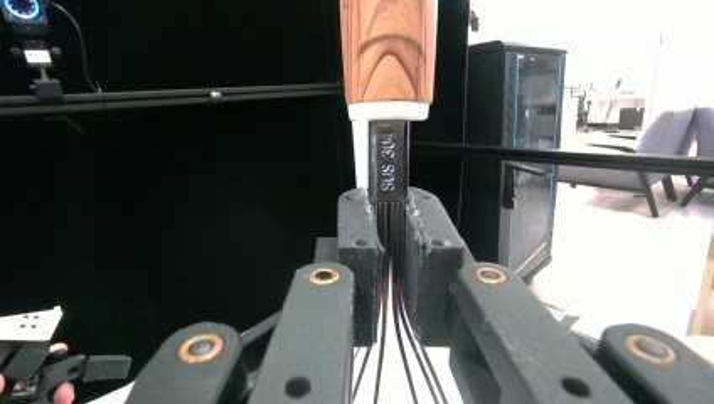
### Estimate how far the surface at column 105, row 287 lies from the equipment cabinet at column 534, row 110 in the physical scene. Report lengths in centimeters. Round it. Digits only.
165

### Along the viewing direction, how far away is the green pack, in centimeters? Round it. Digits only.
no green pack in this image

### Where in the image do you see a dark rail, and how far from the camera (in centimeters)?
column 169, row 95, 96 cm

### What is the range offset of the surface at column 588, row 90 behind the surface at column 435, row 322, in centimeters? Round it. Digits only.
412

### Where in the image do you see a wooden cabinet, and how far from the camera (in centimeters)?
not in view

